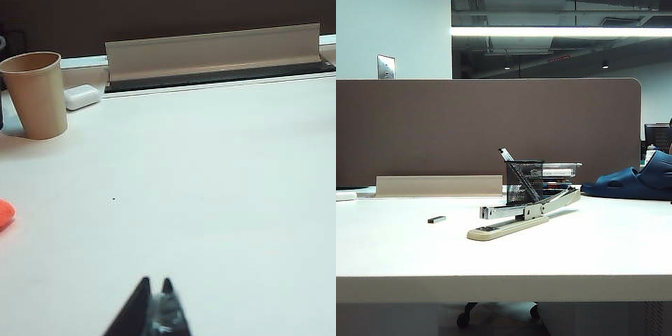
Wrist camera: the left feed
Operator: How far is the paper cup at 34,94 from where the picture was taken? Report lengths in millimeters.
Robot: 503 mm
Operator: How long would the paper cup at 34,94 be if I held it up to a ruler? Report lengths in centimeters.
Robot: 11.0 cm
